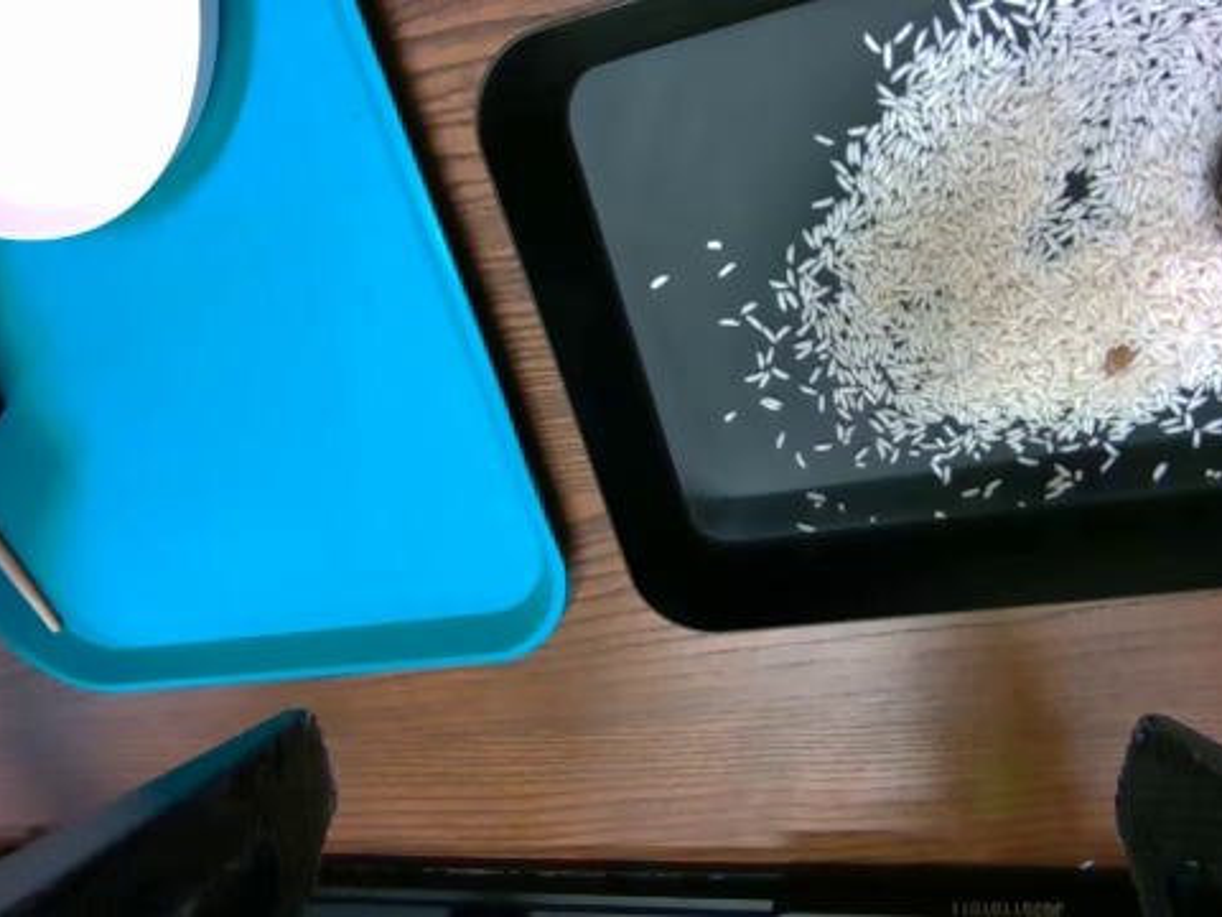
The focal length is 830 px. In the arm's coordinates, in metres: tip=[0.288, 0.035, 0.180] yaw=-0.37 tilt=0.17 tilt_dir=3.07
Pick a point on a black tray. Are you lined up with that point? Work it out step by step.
Black tray: at (617, 215)
Where the gripper would land: (823, 296)
Error right in the image ≈ -0.064 m
Error up in the image ≈ 0.022 m
Image right, in the arm's axes = (cos(yaw), sin(yaw)) = (cos(-0.37), sin(-0.37)) = (0.932, -0.362)
Image up, in the arm's axes = (-sin(yaw), cos(yaw)) = (0.362, 0.932)
Move = error right × image right + error up × image up = -0.064 × (0.932, -0.362) + 0.022 × (0.362, 0.932) = (-0.052, 0.044) m
Target = tip + move = (0.288, 0.035) + (-0.052, 0.044) = (0.236, 0.079) m
Distance to move = √((-0.052)² + 0.044²) = 0.068 m
Lined up (within 0.02 m)? 0.068 ≥ 0.02, so no
